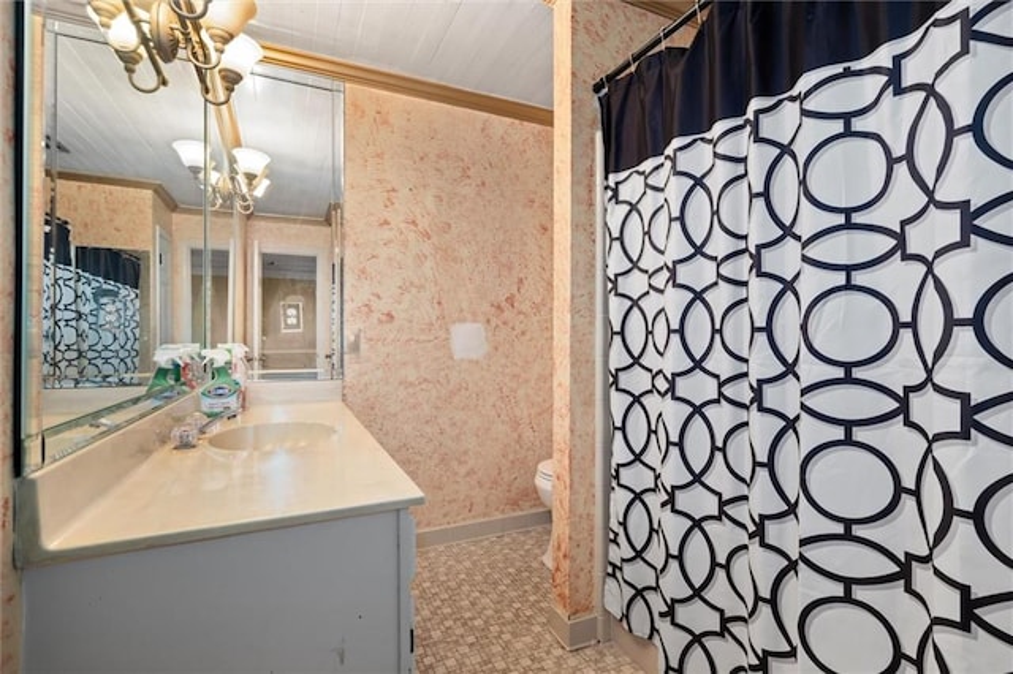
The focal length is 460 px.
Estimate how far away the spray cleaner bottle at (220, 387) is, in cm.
161.0
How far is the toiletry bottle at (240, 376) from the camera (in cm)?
191.0
